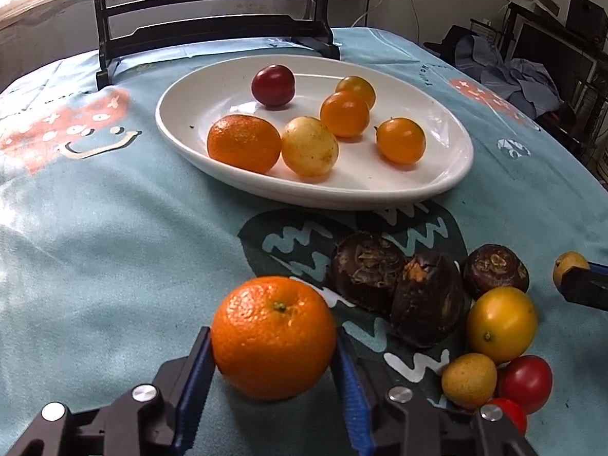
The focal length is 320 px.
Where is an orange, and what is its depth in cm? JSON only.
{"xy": [272, 329], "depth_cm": 9.8}
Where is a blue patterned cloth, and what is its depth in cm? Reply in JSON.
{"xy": [38, 276], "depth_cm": 14.7}
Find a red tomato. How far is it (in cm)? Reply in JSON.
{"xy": [527, 380], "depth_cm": 9.9}
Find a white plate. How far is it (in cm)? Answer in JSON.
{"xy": [361, 181], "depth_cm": 20.3}
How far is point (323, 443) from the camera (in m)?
0.11
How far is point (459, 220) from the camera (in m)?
0.19
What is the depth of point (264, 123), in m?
0.18
